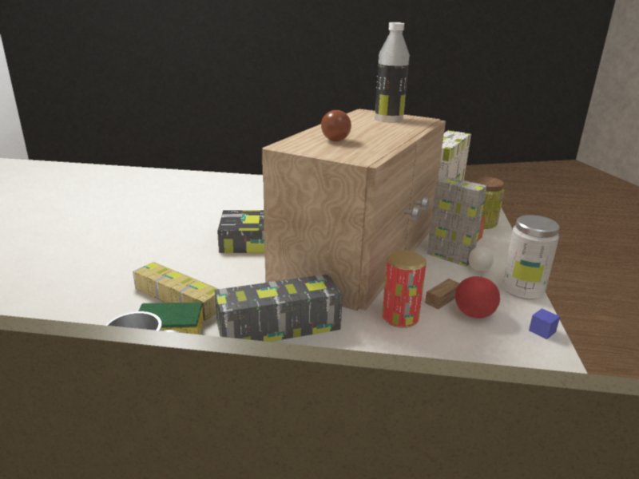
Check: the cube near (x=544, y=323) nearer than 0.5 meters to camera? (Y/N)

N

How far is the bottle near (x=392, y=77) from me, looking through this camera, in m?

1.070 meters

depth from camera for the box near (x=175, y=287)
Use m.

0.915 meters

